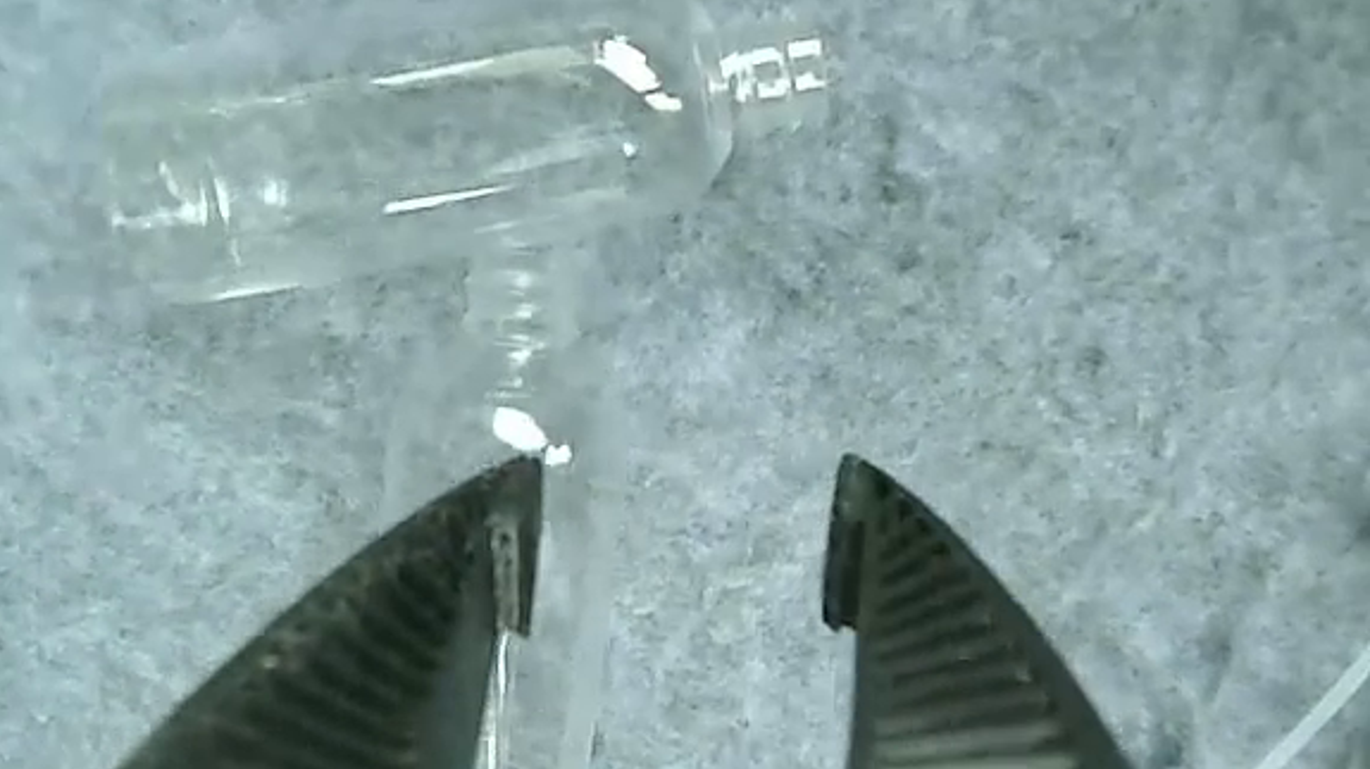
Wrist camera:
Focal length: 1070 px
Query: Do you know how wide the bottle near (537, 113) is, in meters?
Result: 0.044 m or so.
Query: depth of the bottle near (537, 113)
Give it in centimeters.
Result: I'd say 19.3 cm.
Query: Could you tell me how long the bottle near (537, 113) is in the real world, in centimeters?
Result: It's 13.3 cm long.
